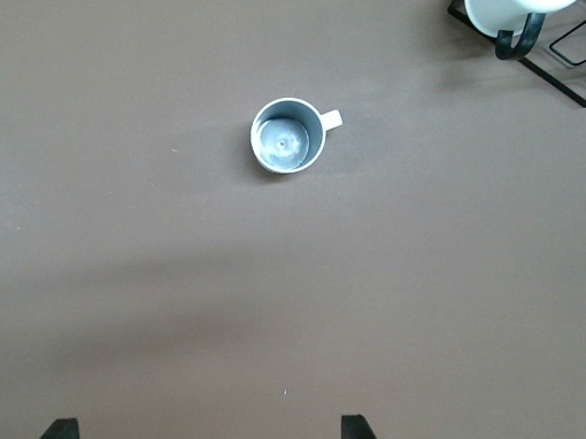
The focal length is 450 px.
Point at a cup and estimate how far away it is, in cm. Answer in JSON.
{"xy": [288, 128], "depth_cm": 56.8}
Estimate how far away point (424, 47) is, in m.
0.559
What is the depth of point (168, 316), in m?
0.623
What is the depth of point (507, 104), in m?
0.568
